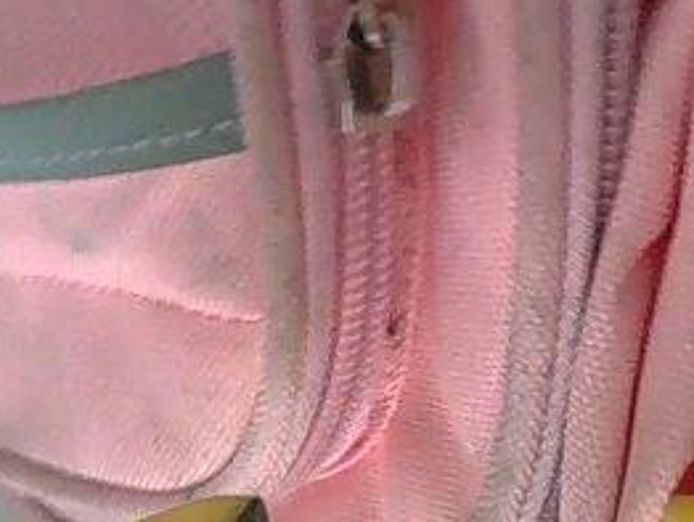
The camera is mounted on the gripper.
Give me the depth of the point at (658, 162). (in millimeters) 116 mm
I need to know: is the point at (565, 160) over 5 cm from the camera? Yes
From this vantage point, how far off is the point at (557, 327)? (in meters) 0.125 m
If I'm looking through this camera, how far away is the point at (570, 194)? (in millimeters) 119 mm
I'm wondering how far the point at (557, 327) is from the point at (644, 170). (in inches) 0.9 in
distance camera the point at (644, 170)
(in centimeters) 11.6 cm
